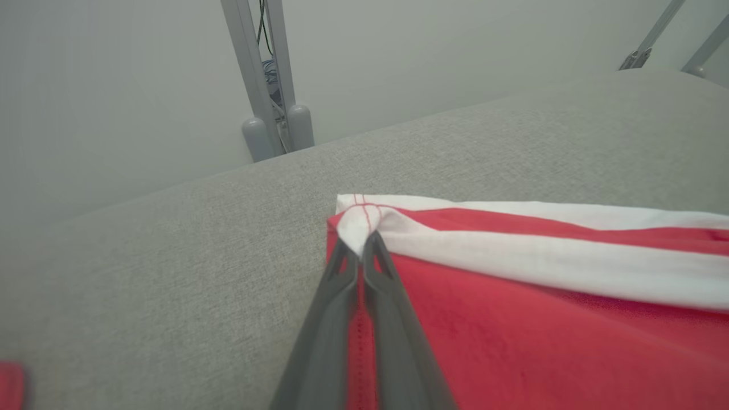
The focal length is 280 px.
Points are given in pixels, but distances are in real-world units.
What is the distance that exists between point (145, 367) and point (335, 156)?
0.17 m

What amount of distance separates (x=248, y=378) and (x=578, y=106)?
38.6 centimetres

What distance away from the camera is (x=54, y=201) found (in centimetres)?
40.5

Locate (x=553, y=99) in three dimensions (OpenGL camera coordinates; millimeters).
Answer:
(217, 113, -317)

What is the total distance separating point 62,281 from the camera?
0.477ft

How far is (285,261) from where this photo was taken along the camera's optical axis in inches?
6.16

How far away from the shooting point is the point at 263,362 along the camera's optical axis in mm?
122

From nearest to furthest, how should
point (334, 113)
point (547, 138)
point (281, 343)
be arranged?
point (281, 343) < point (547, 138) < point (334, 113)

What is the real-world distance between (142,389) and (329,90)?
0.44 meters

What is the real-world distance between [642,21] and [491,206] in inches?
32.74

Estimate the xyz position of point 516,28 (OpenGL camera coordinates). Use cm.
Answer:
(28.3, 31.4, -51.1)

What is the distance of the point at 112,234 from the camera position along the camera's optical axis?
0.17 meters

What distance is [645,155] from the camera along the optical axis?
24.1cm

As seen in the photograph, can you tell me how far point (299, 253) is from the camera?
0.524 feet

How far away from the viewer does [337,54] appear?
42.9 centimetres

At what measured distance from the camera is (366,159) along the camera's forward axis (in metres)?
0.22

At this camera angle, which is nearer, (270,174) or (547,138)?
(270,174)

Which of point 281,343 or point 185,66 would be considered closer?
point 281,343

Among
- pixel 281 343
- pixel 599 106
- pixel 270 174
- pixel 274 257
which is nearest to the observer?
pixel 281 343

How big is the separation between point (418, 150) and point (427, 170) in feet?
0.09

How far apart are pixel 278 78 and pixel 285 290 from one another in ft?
1.21

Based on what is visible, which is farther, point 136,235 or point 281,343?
point 136,235

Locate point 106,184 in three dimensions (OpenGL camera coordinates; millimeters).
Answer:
(-396, 21, -423)
